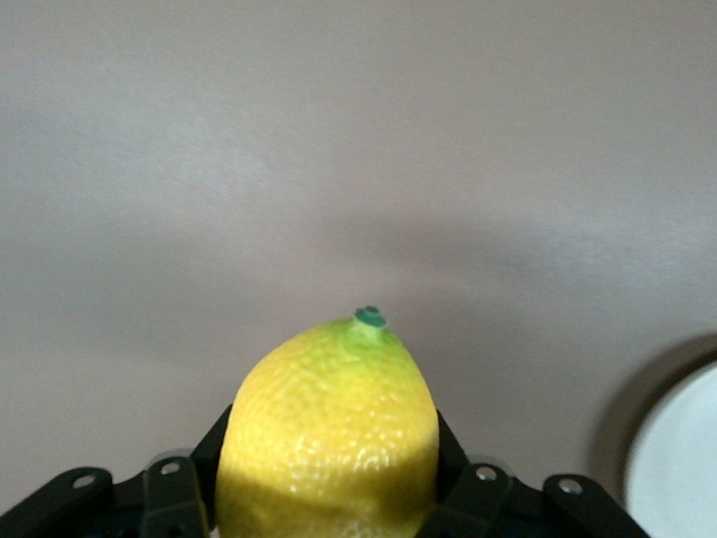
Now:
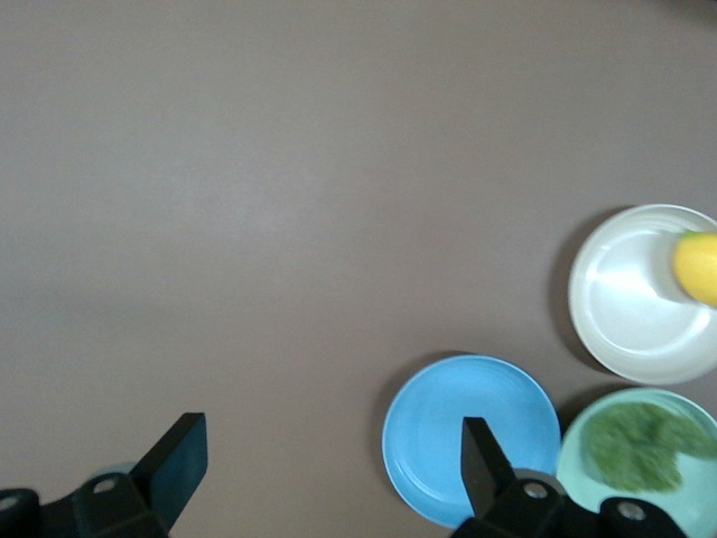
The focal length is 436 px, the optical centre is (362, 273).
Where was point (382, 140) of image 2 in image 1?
[328, 213]
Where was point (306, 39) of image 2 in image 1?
[184, 19]
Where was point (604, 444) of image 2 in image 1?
out of view
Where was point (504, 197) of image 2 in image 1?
[532, 312]
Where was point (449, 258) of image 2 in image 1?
[437, 407]
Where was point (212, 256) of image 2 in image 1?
[39, 405]
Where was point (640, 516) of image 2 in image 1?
on the gripper
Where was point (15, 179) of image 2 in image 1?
out of view
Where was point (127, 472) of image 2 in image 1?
on the gripper
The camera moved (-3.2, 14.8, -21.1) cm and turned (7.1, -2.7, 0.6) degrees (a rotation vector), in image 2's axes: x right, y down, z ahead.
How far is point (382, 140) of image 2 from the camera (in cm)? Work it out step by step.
Match in image 1: (328, 213)
Lens distortion: small
Corrected for the turn = (328, 213) rotated by (-7.1, 2.7, -0.6) degrees = (349, 268)
Shift in y = 268 − 140 = 128 px
Pixels from centre = 268 − 273 = -5 px
Depth = (focal length × move down − pixels from centre × move ahead) ÷ shift = (436 × 14.8 − (-5) × (-21.1)) ÷ 128 = (6452.8 − 105.5) ÷ 128 = 6347.3 ÷ 128 = 49.6 cm
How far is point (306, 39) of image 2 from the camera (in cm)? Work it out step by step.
Match in image 1: (184, 19)
Lens distortion: small
Corrected for the turn = (184, 19) rotated by (-7.1, 2.7, -0.6) degrees = (215, 92)
Shift in x = 215 − 306 = -91 px
Pixels from centre = 215 − 362 = -147 px
Depth = (focal length × move right − pixels from centre × move ahead) ÷ shift = (436 × (-3.2) − (-147) × (-21.1)) ÷ (-91) = (-1395.2 − 3101.7) ÷ (-91) = -4496.9 ÷ (-91) = 49.4 cm
